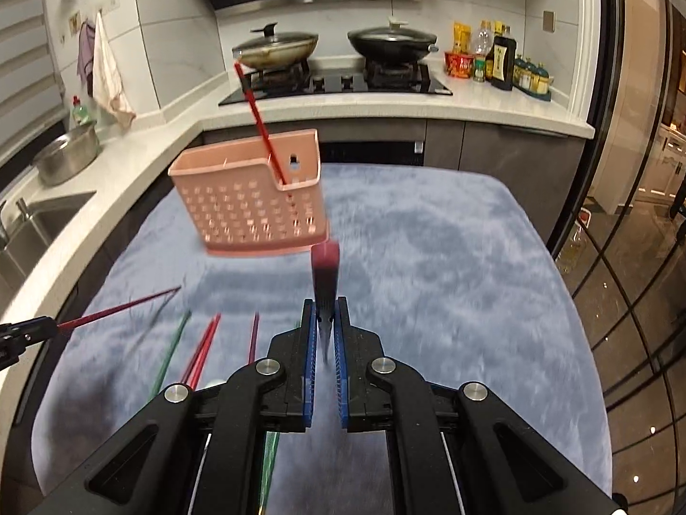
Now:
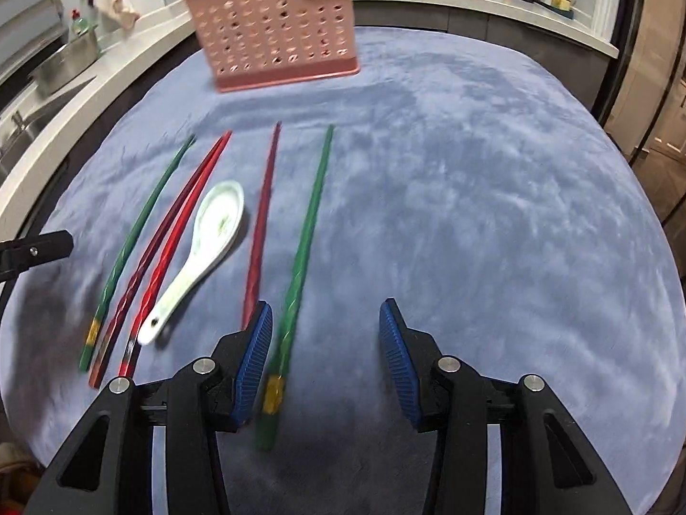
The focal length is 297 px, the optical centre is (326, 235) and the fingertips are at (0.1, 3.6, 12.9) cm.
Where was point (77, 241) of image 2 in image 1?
[103, 388]
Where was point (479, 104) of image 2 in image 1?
[427, 287]
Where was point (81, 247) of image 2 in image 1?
[109, 395]
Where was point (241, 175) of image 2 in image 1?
[230, 364]
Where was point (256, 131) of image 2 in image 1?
[240, 317]
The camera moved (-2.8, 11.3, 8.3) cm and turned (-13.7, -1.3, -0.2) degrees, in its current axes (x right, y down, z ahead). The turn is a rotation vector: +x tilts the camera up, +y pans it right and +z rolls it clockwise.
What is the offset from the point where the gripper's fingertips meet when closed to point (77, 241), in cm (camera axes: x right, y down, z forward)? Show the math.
Match in image 1: (103, 388)
Lens distortion: too large to triangulate
Depth by eye: about 20.7 cm
Right of the camera: about -23.6 cm
Down from the camera: about 0.6 cm
Offset = (right, down, depth) - fingertips = (-23.6, 0.6, 20.7) - (0.1, 3.6, 12.9) = (-23.7, -3.0, 7.8) cm
Would closing now pinch that exact spot? no
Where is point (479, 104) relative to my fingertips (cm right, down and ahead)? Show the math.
Match in image 1: (427, 287)
Lens distortion: too large to triangulate
Depth by eye: about 24.9 cm
Right of the camera: about 15.4 cm
Down from the camera: about -13.2 cm
Offset = (right, down, depth) - fingertips = (15.4, -13.2, 24.9) - (0.1, 3.6, 12.9) = (15.3, -16.8, 12.0) cm
Would closing now pinch that exact spot? no
